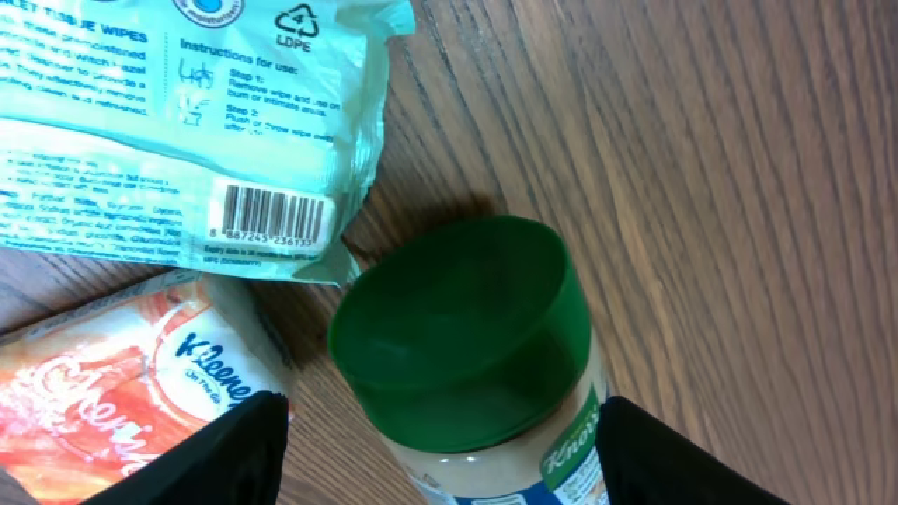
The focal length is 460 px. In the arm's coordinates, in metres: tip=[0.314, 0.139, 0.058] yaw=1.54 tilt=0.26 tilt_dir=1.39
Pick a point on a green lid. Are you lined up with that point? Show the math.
Green lid: at (459, 335)
Going straight down, the gripper lands at: (438, 401)
Gap right in the picture ≈ 0.008 m
Gap up in the picture ≈ 0.009 m
Picture right, in the arm's axes = (cos(yaw), sin(yaw)) = (cos(1.54), sin(1.54)) = (0.031, 1.000)
Picture up, in the arm's axes = (-sin(yaw), cos(yaw)) = (-1.000, 0.031)
Move = gap right * picture right + gap up * picture up = 0.008 * (0.031, 1.000) + 0.009 * (-1.000, 0.031) = (-0.009, 0.008) m
Goal = tip + move = (0.314, 0.139) + (-0.009, 0.008) = (0.305, 0.147) m
Distance to move = sqrt((-0.009)^2 + 0.008^2) = 0.012 m
Lined up (within 0.02 m)? 0.012 < 0.02, so yes
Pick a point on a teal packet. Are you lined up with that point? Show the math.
Teal packet: at (191, 107)
Going straight down, the gripper lands at: (438, 401)
Gap right in the picture ≈ -0.045 m
Gap up in the picture ≈ 0.058 m
Picture right, in the arm's axes = (cos(yaw), sin(yaw)) = (cos(1.54), sin(1.54)) = (0.031, 1.000)
Picture up, in the arm's axes = (-sin(yaw), cos(yaw)) = (-1.000, 0.031)
Move = gap right * picture right + gap up * picture up = -0.045 * (0.031, 1.000) + 0.058 * (-1.000, 0.031) = (-0.059, -0.043) m
Goal = tip + move = (0.314, 0.139) + (-0.059, -0.043) = (0.255, 0.096) m
Distance to move = sqrt((-0.059)^2 + (-0.043)^2) = 0.073 m
Lined up (within 0.02 m)? 0.073 >= 0.02, so no
